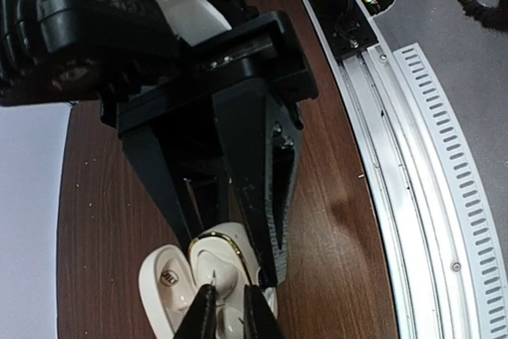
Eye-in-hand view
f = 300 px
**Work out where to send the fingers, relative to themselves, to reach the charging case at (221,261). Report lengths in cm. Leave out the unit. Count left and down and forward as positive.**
[+0.3, -0.5, +1.3]

